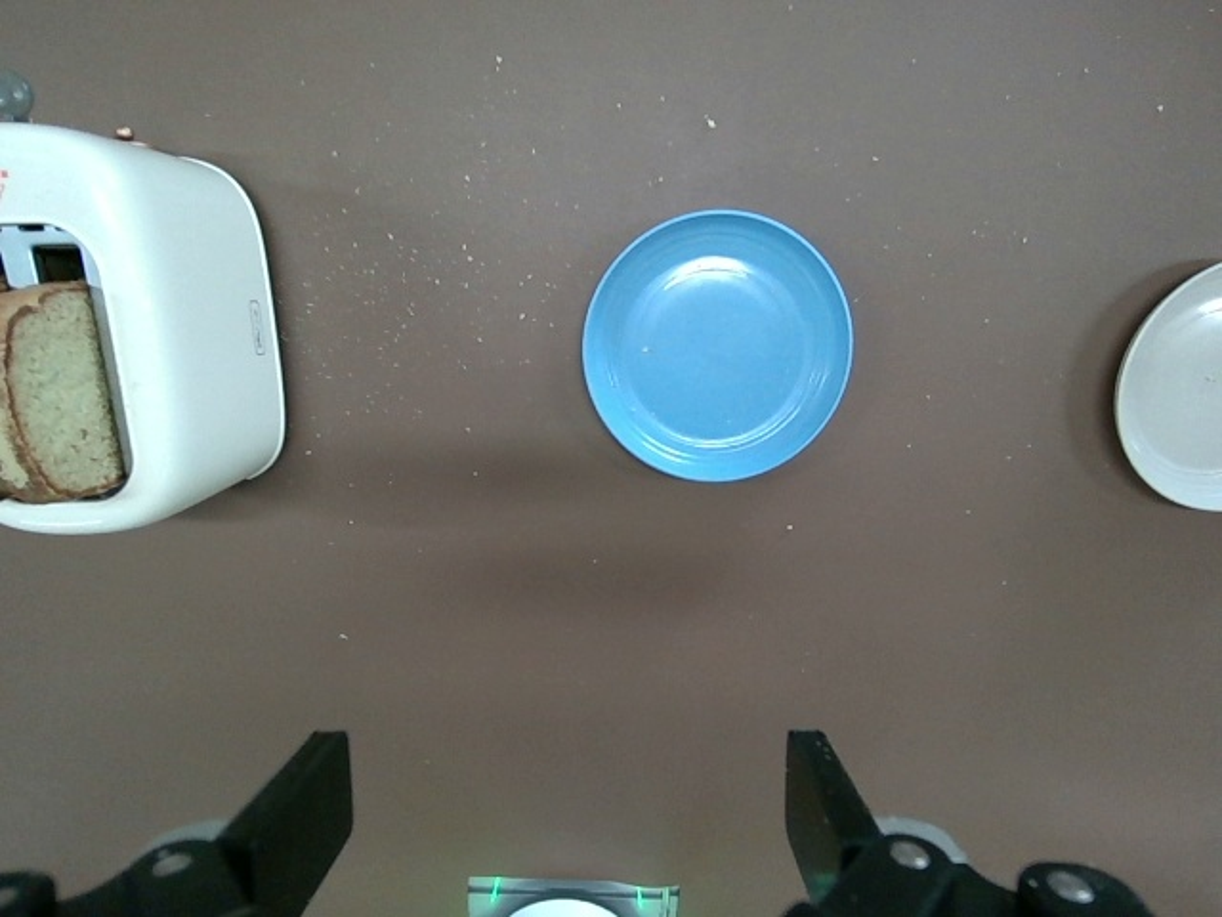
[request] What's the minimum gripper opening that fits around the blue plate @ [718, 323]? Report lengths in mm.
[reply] 198 millimeters.
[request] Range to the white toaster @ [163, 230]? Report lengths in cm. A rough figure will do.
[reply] 41 centimeters.
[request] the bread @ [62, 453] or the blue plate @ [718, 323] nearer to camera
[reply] The bread.
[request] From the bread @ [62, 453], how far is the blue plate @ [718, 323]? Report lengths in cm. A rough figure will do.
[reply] 41 centimeters.
